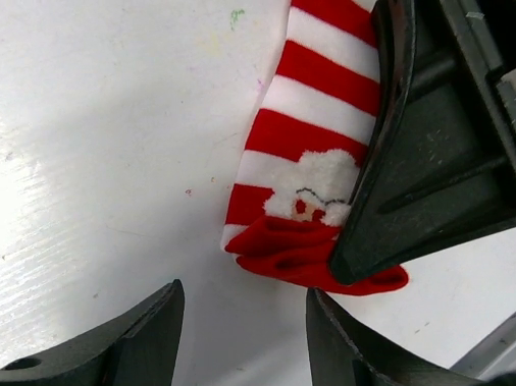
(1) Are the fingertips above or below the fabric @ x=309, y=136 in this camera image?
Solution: The fingertips appear below the fabric @ x=309, y=136 in the camera image.
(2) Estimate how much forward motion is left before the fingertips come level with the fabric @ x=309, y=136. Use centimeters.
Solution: Approximately 7.8 cm.
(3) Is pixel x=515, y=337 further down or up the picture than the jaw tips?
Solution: Pixel x=515, y=337 is further down in the picture.
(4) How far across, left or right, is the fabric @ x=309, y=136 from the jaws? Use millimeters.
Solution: 28 mm right, approximately.
